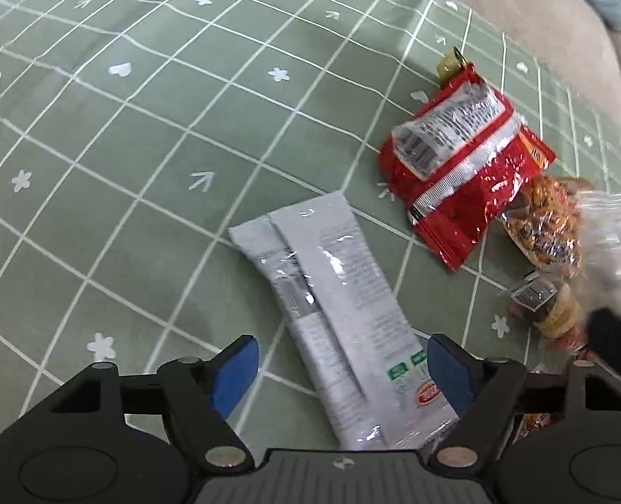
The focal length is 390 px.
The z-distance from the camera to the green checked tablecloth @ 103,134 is 7.8 inches.
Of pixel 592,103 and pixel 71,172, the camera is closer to pixel 71,172.
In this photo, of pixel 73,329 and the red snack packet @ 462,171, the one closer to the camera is pixel 73,329.
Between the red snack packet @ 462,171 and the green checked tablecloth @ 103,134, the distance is 8.2 inches.
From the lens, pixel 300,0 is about 11.4 inches away.
